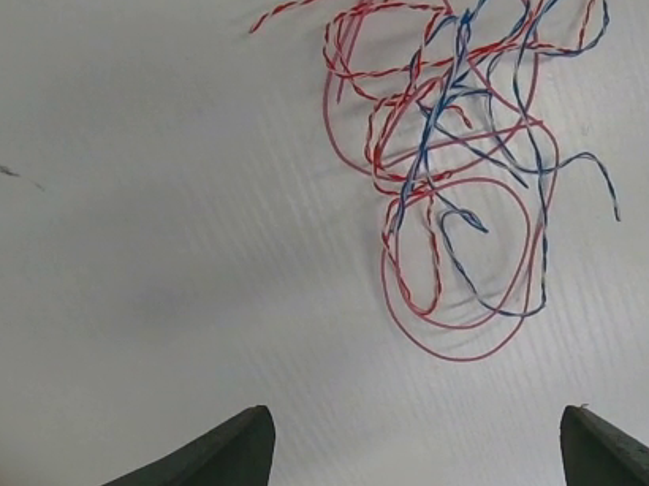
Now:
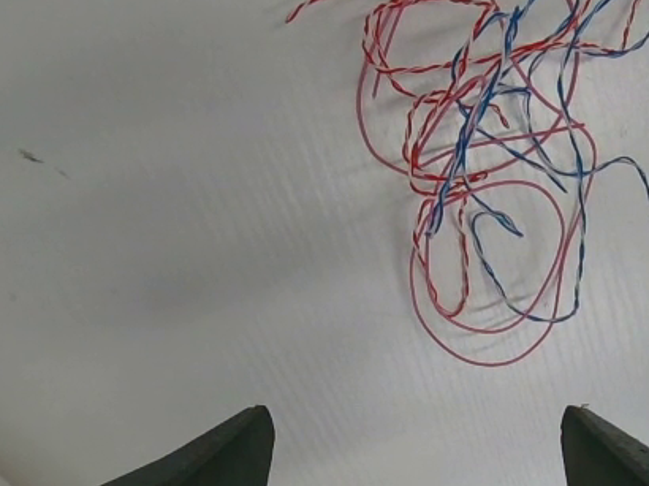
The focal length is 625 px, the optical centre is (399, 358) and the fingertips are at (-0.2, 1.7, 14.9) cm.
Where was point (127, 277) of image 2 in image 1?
[110, 289]
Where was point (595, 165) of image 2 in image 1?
[559, 162]
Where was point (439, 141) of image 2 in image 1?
[405, 144]
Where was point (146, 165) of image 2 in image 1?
[122, 177]
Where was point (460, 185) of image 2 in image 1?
[425, 185]
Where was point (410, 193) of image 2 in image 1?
[378, 195]
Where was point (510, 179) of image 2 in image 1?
[473, 177]
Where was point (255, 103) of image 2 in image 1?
[225, 112]
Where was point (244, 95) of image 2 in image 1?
[214, 105]
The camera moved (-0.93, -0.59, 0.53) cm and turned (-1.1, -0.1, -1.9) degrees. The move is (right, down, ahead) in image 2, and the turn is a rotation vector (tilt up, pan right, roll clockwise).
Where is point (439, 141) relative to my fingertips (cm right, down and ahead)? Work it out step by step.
In image 1: (405, 144)
Lens distortion: small
With the camera's turn undone = (405, 144) rotated by (1.1, 0.1, 1.9) degrees = (413, 131)
Parallax in x = 413 - 439 = -26 px
Pixels from centre = 413 - 399 = 14 px
Depth = (focal length * move right - pixels from centre * move ahead) / parallax = (625 * (-0.93) - 14 * 0.53) / (-26) = (-581.25 - 7.42) / (-26) = -588.67 / (-26) = 22.6 cm
Right of the camera = (x - centre x) * depth / focal length = (439 - 399) * 22.6 / 625 = 1.4 cm
Down from the camera = (y - centre y) * depth / focal length = (141 - 358) * 22.6 / 625 = -7.8 cm
From the fingertips = (right, down, depth) - fingertips = (1.4, -7.8, 22.6) - (-0.2, 1.7, 14.9) = (1.6, -9.5, 7.7) cm
Would closing now pinch that exact spot? no
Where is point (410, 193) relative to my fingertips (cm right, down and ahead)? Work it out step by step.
In image 1: (378, 195)
Lens distortion: small
With the camera's turn undone = (378, 195) rotated by (1.1, 0.1, 1.9) degrees = (385, 182)
Parallax in x = 385 - 410 = -25 px
Pixels from centre = 385 - 399 = -14 px
Depth = (focal length * move right - pixels from centre * move ahead) / parallax = (625 * (-0.93) - (-14) * 0.53) / (-25) = (-581.25 - (-7.42)) / (-25) = -573.83 / (-25) = 23.0 cm
Right of the camera = (x - centre x) * depth / focal length = (410 - 399) * 23.0 / 625 = 0.4 cm
Down from the camera = (y - centre y) * depth / focal length = (193 - 358) * 23.0 / 625 = -6.1 cm
From the fingertips = (right, down, depth) - fingertips = (0.4, -6.1, 23.0) - (-0.2, 1.7, 14.9) = (0.6, -7.8, 8.1) cm
Would closing now pinch that exact spot? no
